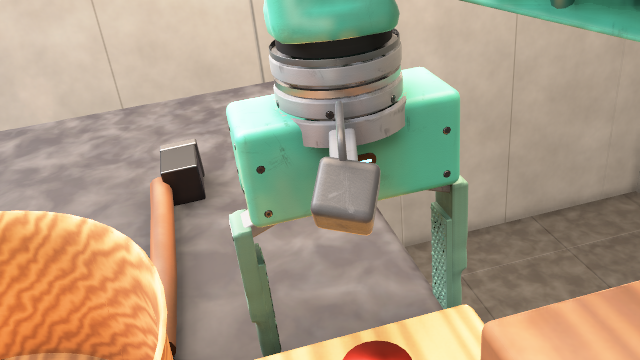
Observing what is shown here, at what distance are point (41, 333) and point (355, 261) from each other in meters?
0.22

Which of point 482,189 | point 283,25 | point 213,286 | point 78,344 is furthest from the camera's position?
point 482,189

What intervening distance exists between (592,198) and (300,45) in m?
1.97

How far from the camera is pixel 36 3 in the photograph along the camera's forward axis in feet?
4.29

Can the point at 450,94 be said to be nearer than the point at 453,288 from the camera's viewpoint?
Yes

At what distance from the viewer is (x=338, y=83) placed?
0.845 ft

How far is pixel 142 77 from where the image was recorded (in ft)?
4.71

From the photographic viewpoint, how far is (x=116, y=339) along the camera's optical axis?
35.6 cm

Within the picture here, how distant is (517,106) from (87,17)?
1.20 metres

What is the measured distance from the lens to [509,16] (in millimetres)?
1609

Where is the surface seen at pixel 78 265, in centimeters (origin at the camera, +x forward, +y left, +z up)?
(33.9, 14.0, -4.9)

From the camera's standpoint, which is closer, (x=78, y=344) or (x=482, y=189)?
(x=78, y=344)

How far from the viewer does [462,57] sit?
1.63 metres

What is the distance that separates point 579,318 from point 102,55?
4.563 feet

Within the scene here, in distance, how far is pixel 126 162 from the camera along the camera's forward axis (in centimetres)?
64.5

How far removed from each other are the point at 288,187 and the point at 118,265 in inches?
4.14

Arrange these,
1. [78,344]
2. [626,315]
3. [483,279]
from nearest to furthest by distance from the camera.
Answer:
1. [626,315]
2. [78,344]
3. [483,279]

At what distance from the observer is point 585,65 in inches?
68.59

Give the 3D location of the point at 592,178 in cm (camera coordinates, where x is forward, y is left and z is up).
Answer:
(195.0, -90.5, 0.5)

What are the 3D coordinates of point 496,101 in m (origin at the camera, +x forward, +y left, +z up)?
(1.721, -0.518, 0.230)

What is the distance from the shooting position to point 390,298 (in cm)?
40.6

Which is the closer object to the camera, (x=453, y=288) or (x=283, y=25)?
(x=283, y=25)

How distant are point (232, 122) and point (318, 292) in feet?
0.59
